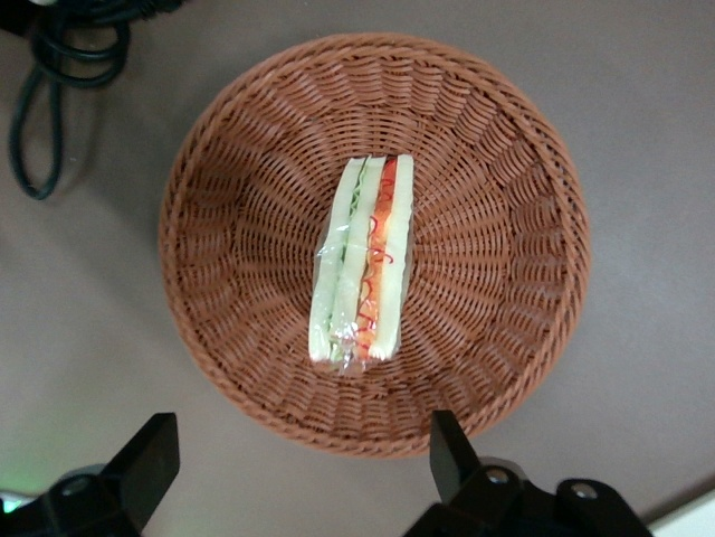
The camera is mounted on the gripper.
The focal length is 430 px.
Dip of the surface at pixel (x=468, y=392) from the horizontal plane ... 61°
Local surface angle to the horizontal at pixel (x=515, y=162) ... 60°
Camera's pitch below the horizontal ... 77°
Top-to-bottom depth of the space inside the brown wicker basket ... 4 centimetres
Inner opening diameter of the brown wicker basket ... 27 centimetres
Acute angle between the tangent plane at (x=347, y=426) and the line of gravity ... 34°
